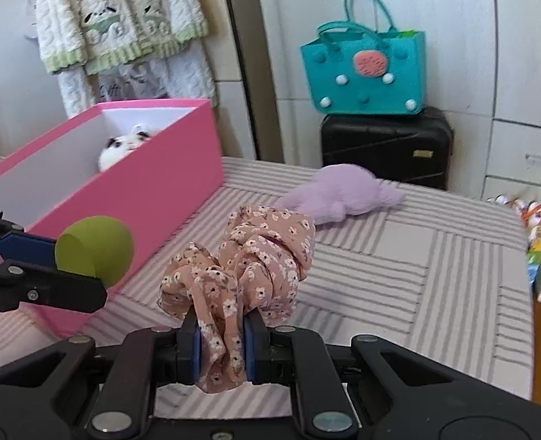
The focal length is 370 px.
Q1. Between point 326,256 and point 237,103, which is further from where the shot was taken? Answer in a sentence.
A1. When point 237,103 and point 326,256 are compared by camera distance, the farther is point 237,103.

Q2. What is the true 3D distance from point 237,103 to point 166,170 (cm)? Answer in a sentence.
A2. The straight-line distance between point 237,103 and point 166,170 is 113.1 cm.

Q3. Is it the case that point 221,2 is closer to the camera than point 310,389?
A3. No

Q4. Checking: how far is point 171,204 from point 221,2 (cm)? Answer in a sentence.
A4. The vector from point 171,204 to point 221,2 has a length of 111.1 cm.

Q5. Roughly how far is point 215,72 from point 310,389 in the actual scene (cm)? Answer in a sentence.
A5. Going straight from point 215,72 to point 310,389 covers 145.9 cm.

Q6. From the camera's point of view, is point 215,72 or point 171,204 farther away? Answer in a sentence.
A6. Between point 171,204 and point 215,72, the one lying at greater depth is point 215,72.

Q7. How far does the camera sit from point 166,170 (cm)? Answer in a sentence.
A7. The depth of point 166,170 is 36.8 cm.

